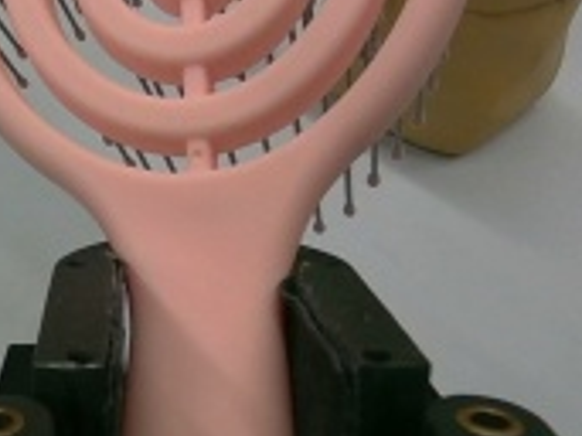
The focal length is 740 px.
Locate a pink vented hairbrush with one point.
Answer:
[202, 56]

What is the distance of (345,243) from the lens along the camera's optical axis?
251 mm

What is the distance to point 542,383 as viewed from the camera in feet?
0.727

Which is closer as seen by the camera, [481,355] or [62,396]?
[62,396]

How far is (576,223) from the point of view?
263 mm

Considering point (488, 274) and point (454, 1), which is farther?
point (488, 274)

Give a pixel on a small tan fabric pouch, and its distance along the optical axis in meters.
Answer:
[515, 5], 0.236 meters

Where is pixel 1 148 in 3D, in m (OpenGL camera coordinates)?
(-0.112, 0.028, -0.273)

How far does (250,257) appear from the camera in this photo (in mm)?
84

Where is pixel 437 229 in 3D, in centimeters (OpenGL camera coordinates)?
(4.6, -0.4, -25.7)

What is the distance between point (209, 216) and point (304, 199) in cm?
1.1

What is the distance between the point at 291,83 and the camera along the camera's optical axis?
0.086 m

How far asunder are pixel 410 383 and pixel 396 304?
16.7 centimetres

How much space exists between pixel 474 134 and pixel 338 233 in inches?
2.32

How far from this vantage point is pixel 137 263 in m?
0.083

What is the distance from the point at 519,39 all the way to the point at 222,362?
0.643 ft

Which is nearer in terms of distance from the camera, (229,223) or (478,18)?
(229,223)

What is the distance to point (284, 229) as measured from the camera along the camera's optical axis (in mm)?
85

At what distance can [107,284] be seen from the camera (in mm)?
79
